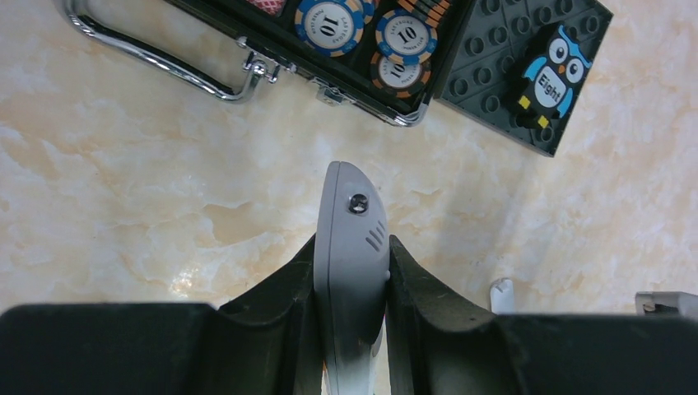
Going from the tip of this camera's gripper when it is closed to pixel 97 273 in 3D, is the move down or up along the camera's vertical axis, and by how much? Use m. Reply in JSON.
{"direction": "down", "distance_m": 0.028}

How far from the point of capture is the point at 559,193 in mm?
336

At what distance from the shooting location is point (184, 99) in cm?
21.3

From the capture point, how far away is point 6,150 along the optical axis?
0.190 m

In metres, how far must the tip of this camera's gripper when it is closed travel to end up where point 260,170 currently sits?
0.115

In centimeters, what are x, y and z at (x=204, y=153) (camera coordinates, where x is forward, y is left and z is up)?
(22.4, 9.5, 2.8)

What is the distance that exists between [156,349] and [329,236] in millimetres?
69

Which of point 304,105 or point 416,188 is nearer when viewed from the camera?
point 304,105

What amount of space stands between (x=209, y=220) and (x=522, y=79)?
0.802 ft

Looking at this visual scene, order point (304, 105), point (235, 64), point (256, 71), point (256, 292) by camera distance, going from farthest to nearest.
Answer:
point (304, 105), point (235, 64), point (256, 71), point (256, 292)

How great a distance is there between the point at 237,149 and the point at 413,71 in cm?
12.5

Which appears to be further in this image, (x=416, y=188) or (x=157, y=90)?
(x=416, y=188)

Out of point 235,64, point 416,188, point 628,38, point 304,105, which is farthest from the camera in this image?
point 628,38

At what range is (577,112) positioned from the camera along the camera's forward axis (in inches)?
12.70

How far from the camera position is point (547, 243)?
34.4 cm

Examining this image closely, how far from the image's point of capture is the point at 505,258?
32.9cm

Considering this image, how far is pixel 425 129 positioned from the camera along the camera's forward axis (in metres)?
0.273

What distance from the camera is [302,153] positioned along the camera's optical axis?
0.245 meters

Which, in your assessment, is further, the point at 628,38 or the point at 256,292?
the point at 628,38

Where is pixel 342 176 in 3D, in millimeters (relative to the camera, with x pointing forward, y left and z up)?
(111, 4, 7)

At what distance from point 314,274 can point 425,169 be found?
0.654ft

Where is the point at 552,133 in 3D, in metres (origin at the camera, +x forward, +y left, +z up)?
(0.302, -0.169, 0.055)

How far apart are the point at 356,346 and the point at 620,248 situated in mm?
401

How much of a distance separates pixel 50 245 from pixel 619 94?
46.8 centimetres

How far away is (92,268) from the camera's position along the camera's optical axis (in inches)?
8.47

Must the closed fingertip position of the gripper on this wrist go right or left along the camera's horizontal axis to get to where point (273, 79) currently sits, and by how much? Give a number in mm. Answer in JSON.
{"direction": "left", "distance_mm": 45}

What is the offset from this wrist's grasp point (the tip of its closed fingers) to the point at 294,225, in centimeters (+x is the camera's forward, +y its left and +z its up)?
(10.4, 4.3, -0.1)
